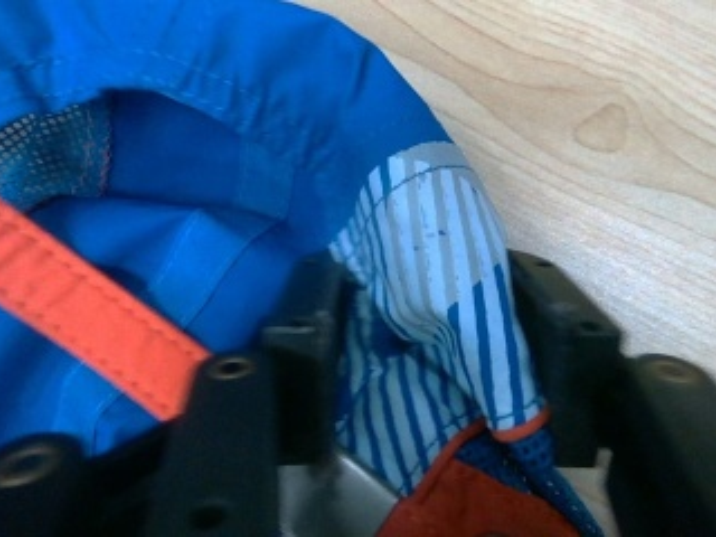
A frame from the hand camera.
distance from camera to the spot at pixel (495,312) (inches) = 3
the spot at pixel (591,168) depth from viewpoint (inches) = 5
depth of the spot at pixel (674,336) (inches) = 4
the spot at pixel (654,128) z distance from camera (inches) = 5
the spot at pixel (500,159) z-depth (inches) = 5
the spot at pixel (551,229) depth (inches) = 4
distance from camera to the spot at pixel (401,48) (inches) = 5
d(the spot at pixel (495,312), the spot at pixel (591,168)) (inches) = 2
